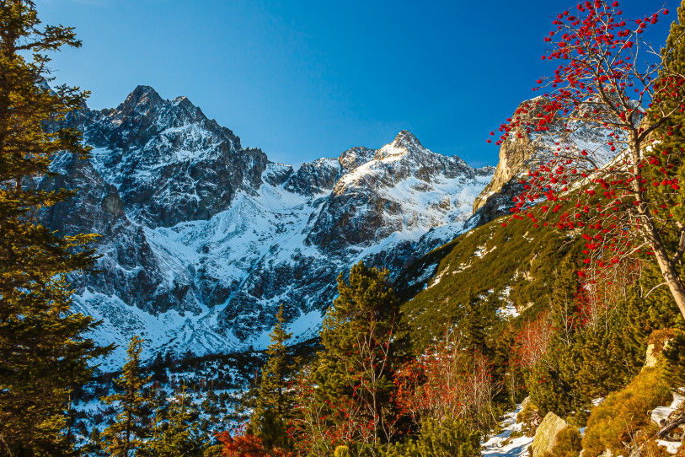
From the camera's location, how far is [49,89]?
1106 centimetres

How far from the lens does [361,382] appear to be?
16362 millimetres

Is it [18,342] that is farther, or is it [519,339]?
[519,339]

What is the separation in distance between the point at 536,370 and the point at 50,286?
18063 mm

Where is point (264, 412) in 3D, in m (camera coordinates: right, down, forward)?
(-2.14, 5.13, 10.48)

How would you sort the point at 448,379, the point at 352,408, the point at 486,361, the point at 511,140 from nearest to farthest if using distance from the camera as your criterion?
1. the point at 511,140
2. the point at 352,408
3. the point at 448,379
4. the point at 486,361

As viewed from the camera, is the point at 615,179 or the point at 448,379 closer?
the point at 615,179

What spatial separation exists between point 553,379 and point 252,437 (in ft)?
39.6

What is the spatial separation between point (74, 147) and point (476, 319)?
107 feet

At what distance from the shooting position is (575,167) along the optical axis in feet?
17.2

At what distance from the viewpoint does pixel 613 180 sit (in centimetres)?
573

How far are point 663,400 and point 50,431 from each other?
44.1ft

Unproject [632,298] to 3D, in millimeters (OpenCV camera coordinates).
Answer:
(9745, 2344, 12126)

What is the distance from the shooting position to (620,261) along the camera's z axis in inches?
216

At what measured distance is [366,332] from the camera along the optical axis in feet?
55.7

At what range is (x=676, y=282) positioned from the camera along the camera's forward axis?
5188mm

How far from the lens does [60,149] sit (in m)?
11.2

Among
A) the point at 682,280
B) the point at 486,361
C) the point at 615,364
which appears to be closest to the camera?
the point at 682,280

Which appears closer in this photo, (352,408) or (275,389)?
(352,408)

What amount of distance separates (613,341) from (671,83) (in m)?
10.3

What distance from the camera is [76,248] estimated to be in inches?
445

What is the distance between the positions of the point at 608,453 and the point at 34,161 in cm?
1540

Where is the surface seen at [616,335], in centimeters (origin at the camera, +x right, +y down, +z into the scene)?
(951, 371, 1250)
